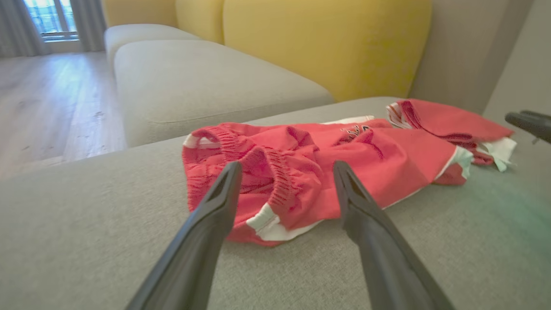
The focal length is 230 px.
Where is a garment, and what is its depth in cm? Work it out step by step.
Pixel: (454, 124)
Edges: (397, 102), (510, 154)
Size in the image = sqrt((510 - 397)**2 + (154 - 102)**2) = 124 px
Real size ~ 19.6 cm
Distance from the camera = focal length * real size / size in the image = 230 * 19.6 / 124 = 36.4 cm
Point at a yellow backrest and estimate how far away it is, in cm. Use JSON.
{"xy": [335, 25], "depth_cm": 72.4}
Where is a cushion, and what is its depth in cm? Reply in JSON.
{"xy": [192, 85], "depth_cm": 59.7}
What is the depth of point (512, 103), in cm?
82.8
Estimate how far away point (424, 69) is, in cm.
81.3
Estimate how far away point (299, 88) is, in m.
0.686
